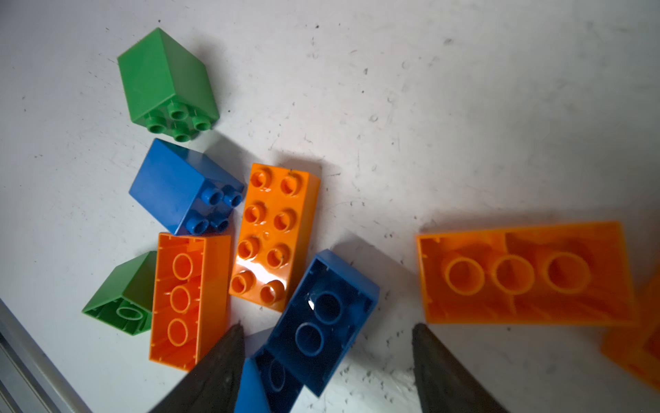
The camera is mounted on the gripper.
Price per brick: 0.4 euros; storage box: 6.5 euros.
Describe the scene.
Toy building bricks are scattered on a pale, flat surface, some showing their studs and others their hollow undersides. Two dark, blurry gripper fingers reach in from the bottom edge.

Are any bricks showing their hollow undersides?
Yes, several bricks show their hollow undersides.

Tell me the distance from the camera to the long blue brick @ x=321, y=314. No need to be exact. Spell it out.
Ten centimetres

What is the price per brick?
Each brick costs 0.4 euros.

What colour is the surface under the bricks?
Pale grey or off-white.

